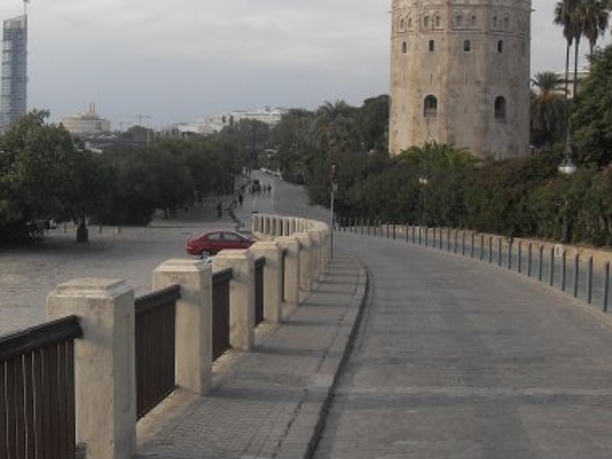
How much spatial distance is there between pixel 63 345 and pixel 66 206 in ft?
182

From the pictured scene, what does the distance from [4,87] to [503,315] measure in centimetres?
1868

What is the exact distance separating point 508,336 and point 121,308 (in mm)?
9162

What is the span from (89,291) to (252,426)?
233cm

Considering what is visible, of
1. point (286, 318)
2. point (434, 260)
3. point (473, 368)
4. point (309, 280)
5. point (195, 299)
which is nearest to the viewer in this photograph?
point (195, 299)

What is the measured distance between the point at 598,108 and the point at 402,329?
2746 cm

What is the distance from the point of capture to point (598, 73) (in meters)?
43.2

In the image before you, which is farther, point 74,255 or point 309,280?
point 74,255

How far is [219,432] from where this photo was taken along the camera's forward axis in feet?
28.1

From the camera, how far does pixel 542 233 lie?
41.8 metres

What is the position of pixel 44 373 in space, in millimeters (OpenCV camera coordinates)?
(-1613, 888, 6524)

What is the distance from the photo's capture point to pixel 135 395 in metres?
7.89

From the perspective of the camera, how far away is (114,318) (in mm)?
7208

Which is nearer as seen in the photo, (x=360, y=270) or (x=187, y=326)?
(x=187, y=326)

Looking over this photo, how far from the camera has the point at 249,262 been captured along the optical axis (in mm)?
13438

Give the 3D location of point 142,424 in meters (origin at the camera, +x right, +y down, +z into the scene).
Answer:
(-1.37, 1.63, 8.89)

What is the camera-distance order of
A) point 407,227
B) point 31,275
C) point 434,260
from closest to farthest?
point 434,260 → point 31,275 → point 407,227

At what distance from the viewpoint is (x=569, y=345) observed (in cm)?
1443

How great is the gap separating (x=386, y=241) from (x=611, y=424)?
43591 millimetres

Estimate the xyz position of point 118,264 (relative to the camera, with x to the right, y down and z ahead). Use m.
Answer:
(-9.67, 1.79, 54.59)

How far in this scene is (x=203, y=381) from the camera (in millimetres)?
10205

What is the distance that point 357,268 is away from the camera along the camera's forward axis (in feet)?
97.6

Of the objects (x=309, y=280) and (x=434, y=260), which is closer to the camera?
(x=309, y=280)
